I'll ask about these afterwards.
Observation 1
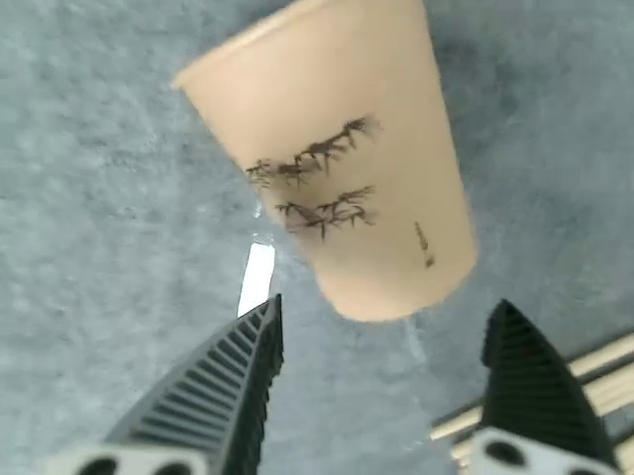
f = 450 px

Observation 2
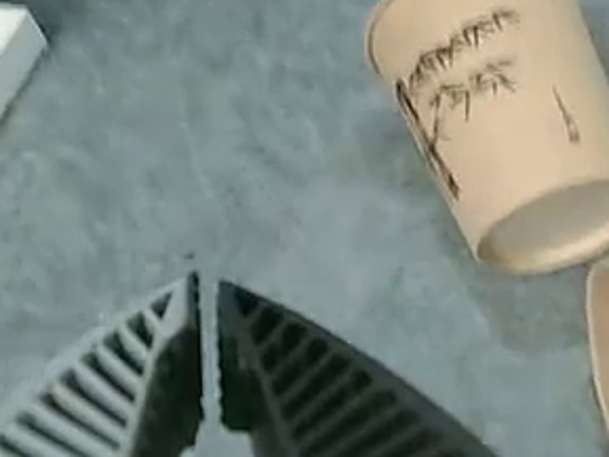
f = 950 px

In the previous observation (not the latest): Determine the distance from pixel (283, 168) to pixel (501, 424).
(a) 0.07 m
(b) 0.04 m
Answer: (a) 0.07 m
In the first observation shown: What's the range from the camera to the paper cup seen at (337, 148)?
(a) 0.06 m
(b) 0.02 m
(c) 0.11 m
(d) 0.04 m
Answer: (c) 0.11 m
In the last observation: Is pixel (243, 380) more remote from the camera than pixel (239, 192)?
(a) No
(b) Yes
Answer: (a) No
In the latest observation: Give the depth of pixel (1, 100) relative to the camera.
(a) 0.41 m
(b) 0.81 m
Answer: (a) 0.41 m
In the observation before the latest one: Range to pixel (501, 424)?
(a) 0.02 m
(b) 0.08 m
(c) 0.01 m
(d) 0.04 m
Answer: (b) 0.08 m
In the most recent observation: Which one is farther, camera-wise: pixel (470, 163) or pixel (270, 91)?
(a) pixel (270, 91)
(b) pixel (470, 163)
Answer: (a) pixel (270, 91)
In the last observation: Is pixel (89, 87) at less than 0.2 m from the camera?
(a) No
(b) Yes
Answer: (a) No
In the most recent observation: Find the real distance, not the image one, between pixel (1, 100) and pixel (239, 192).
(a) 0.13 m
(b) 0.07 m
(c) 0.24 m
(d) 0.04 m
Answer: (a) 0.13 m
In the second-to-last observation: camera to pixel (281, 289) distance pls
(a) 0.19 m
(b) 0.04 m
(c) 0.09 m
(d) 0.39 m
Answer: (a) 0.19 m
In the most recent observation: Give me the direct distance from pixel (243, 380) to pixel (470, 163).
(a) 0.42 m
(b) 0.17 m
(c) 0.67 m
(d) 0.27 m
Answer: (b) 0.17 m
